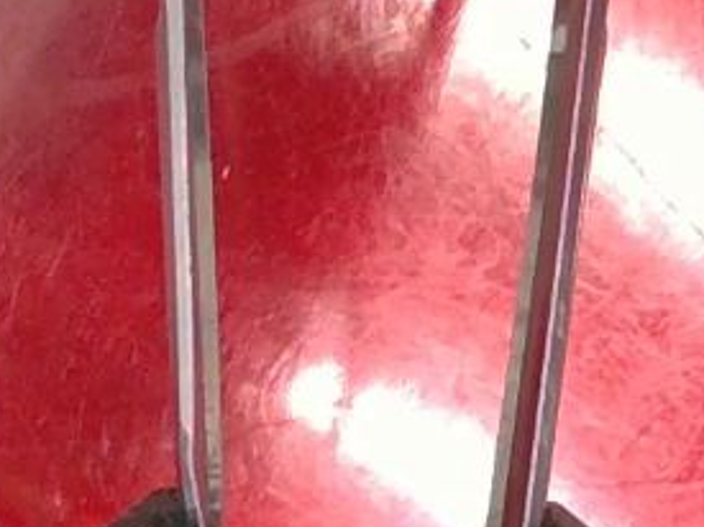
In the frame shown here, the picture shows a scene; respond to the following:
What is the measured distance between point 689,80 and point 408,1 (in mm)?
52

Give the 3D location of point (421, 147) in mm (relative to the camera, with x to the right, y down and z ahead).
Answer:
(12, -20, 199)

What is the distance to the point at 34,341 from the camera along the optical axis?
20.4 centimetres

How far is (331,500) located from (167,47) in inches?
3.57

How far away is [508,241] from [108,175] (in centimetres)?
7.2

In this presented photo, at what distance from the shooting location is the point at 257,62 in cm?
19.4

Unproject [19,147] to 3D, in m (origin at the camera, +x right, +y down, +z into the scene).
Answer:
(-0.057, -0.020, 0.195)

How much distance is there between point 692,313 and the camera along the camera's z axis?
8.27 inches

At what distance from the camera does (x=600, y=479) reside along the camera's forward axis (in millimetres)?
218

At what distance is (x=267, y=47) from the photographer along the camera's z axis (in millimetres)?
193

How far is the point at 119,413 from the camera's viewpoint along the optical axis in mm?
208

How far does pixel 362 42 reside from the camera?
19.4 centimetres

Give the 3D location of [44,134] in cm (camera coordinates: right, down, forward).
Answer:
(-5.3, -2.2, 19.4)

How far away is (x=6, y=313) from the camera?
20.2 centimetres

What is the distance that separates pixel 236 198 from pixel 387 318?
3.6cm

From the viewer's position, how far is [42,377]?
0.205m
